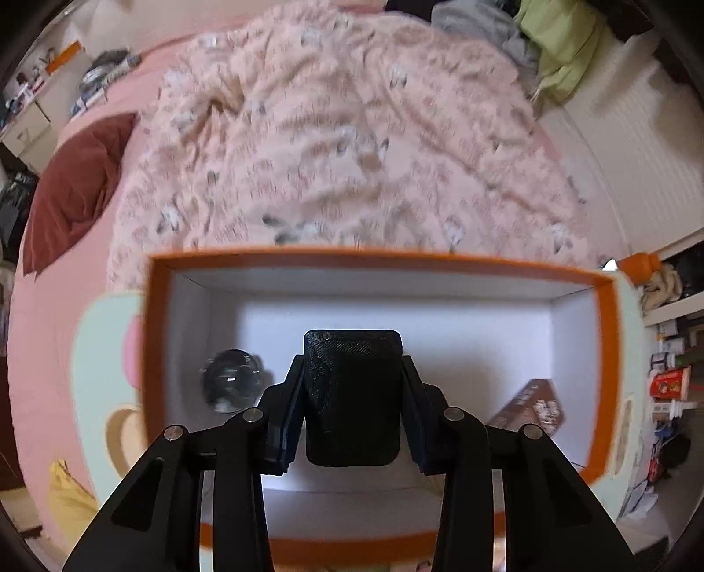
Prompt: The point at (153, 400) and the point at (199, 145): how much farther off is the second one (centimeters)?
Response: 35.5cm

Prompt: Could you tell me how far apart the point at (544, 293) and the point at (276, 357) really are (centimeters)?
Response: 17.4cm

Prompt: Give the depth of the point at (310, 261) relative to the camera. Use centimeters.
Response: 10.4cm

Prompt: Identify the one closer to the camera: the point at (203, 192) or the point at (276, 357).
Response: The point at (276, 357)

Prompt: How much distance separates the camera from the point at (544, 293) (centimeters)?
Response: 14.6cm

Prompt: Estimate the distance from the camera to the point at (335, 344). Use centimeters.
Response: 10.7cm

Prompt: The point at (203, 192) to the point at (199, 145), how far (centimeters)?
Response: 14.1cm

Prompt: How far is the point at (310, 261) from the point at (335, 344) (centimeters)?
Response: 3.4cm

